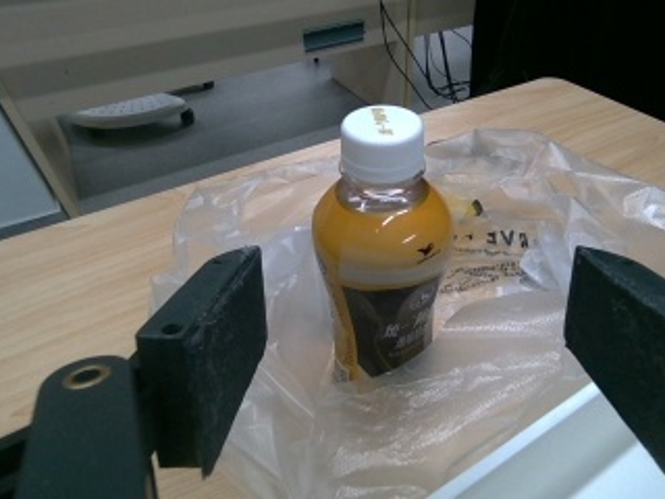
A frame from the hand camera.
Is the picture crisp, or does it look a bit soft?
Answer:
It looks a bit soft and grainy, though the main objects are still easy to make out.
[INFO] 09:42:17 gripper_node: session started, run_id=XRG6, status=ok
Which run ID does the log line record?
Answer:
XRG6
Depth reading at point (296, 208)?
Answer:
about 30.1 centimeters
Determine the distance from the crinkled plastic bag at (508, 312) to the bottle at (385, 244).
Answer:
about 5.6 centimeters
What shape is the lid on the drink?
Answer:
The lid is a short, round cylinder with a flat top.
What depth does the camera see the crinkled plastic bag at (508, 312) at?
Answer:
about 17.1 centimeters
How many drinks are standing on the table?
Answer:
There is just one drink standing there.
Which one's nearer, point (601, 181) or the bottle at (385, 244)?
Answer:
the bottle at (385, 244)
